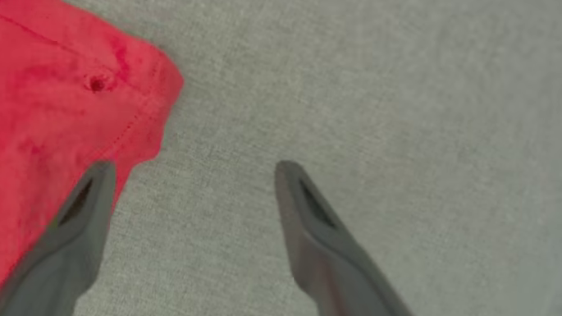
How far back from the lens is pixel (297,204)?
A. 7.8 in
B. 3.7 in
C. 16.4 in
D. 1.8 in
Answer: B
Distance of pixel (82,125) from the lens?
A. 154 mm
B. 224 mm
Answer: A
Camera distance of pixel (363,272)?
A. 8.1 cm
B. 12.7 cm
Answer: A
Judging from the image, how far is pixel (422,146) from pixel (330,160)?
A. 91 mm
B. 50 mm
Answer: B
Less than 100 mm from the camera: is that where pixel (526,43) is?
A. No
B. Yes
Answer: A
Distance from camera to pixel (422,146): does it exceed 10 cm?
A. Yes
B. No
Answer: A
